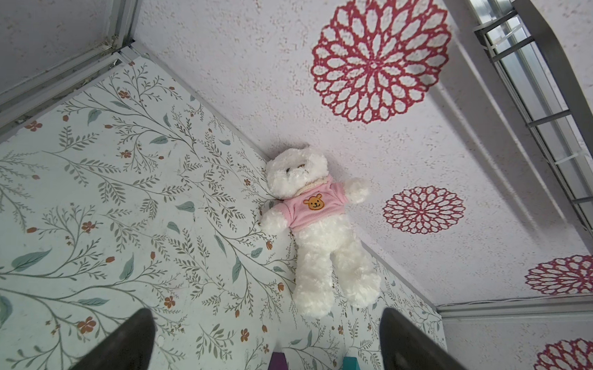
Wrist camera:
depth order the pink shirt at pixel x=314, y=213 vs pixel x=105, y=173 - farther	pink shirt at pixel x=314, y=213
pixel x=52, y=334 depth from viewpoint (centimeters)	21
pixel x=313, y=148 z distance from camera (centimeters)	51
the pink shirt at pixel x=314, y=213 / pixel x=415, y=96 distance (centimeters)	26
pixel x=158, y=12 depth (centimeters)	41
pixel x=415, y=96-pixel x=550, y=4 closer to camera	pixel x=550, y=4
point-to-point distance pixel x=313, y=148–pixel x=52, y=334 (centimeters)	47
